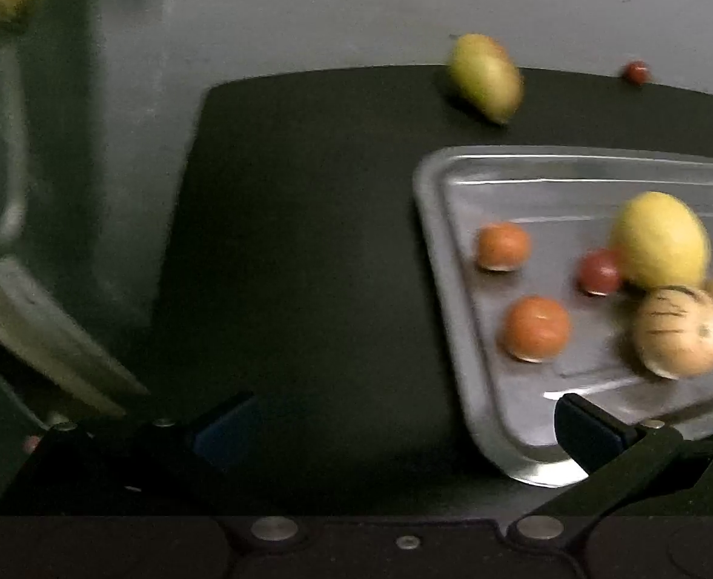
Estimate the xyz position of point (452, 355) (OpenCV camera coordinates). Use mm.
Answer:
(46, 32, 216)

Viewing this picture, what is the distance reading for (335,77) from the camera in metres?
0.353

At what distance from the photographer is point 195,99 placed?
1.196ft

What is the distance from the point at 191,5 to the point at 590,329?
0.367 m

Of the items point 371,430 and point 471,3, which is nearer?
point 371,430

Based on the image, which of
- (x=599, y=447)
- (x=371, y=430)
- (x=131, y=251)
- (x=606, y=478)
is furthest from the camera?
(x=131, y=251)

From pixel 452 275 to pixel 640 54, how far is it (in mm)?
328

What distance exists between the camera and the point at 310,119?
0.326 metres

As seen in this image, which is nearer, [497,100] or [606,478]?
[606,478]

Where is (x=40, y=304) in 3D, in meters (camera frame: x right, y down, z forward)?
(-0.364, 0.018, 0.430)

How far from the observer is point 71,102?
34.5 centimetres

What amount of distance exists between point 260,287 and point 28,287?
34.8 cm

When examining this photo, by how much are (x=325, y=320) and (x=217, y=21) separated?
0.847 ft

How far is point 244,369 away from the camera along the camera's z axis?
231 mm

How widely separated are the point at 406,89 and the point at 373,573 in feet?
1.151

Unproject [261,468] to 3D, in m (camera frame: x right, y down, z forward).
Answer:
(-0.046, 0.084, 0.202)

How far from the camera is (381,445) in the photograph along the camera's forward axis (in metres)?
0.206

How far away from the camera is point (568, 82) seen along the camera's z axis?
34.3cm

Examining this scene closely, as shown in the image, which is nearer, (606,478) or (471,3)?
(606,478)

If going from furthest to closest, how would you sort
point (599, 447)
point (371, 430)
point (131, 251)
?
point (131, 251) > point (371, 430) > point (599, 447)

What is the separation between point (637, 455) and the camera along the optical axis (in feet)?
0.247

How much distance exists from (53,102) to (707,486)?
19.78 inches

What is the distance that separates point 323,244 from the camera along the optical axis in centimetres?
27.0
